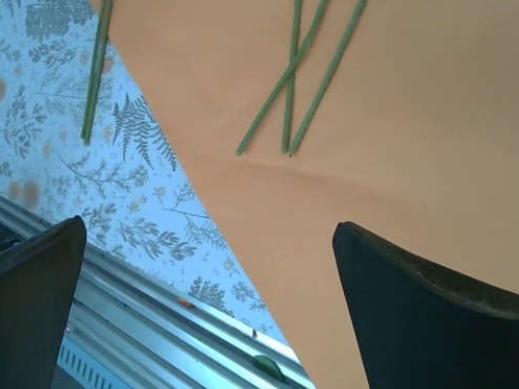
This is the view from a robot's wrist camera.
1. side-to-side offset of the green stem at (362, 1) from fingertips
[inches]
Right 4.7 inches
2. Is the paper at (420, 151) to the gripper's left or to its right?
Right
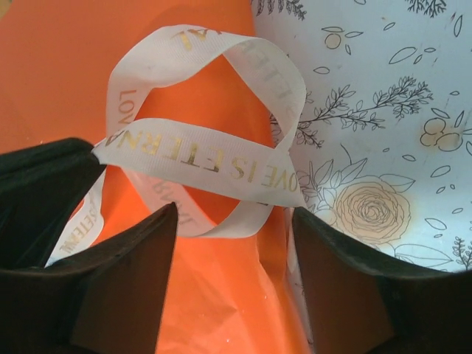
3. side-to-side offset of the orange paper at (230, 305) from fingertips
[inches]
Left 0.1 inches
